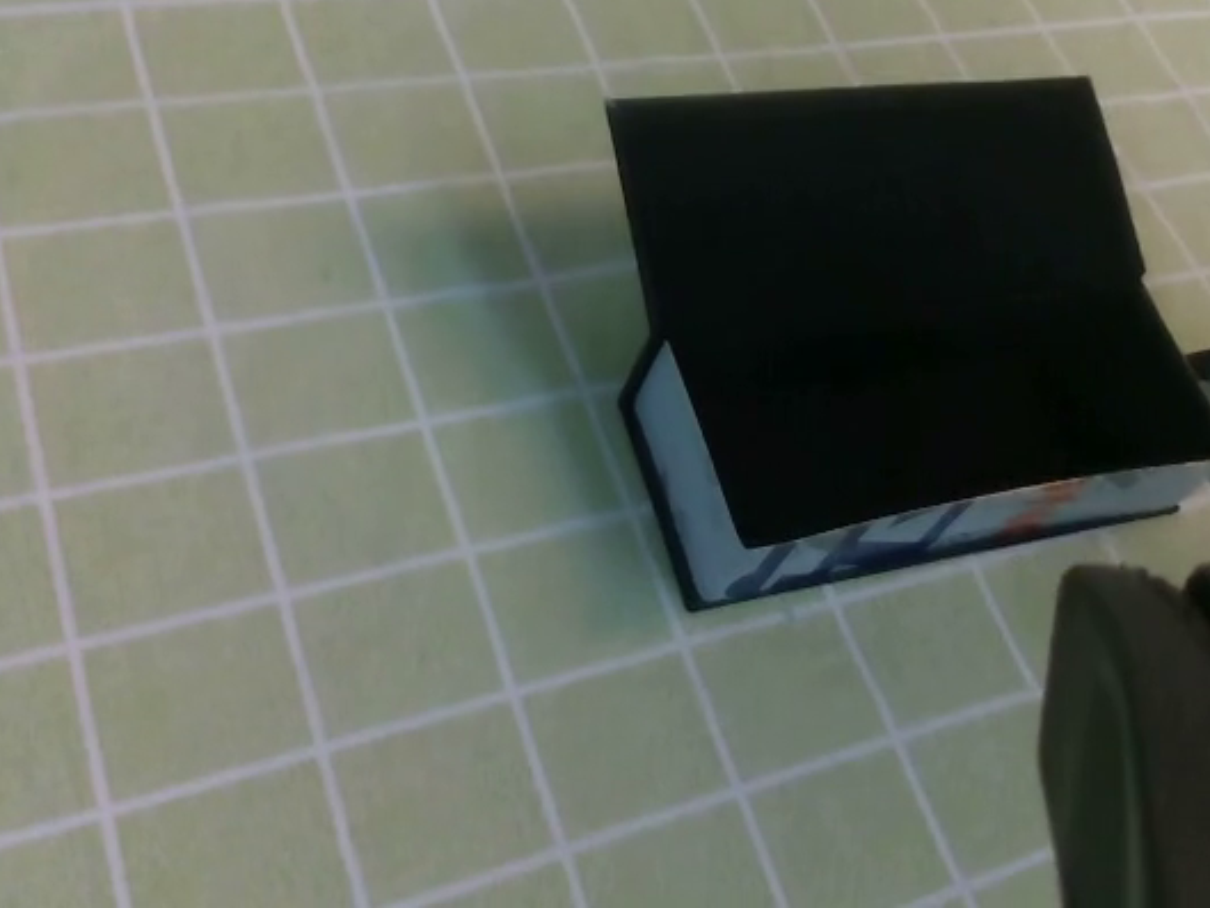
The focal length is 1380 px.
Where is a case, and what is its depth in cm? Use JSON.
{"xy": [902, 300], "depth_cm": 38.0}
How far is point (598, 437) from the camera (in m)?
0.386
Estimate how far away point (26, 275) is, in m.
0.371
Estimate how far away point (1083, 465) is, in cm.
37.4
